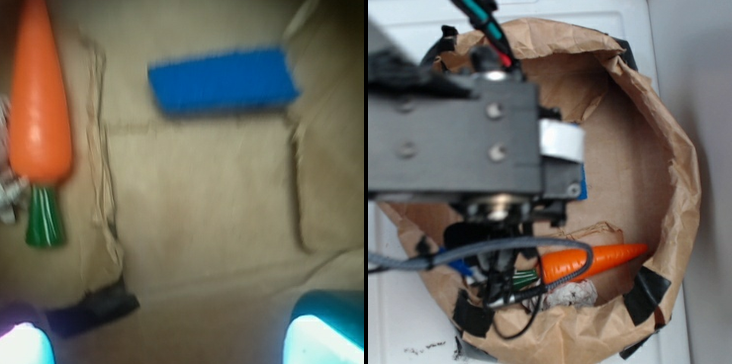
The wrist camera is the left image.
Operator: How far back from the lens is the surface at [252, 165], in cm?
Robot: approx. 18.6 cm
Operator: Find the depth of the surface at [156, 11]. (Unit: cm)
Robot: approx. 18.0 cm
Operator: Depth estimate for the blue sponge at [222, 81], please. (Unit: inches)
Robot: approx. 6.4 in
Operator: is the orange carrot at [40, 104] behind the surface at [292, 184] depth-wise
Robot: no
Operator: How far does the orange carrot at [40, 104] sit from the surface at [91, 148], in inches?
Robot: approx. 1.3 in
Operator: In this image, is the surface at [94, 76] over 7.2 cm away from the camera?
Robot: yes
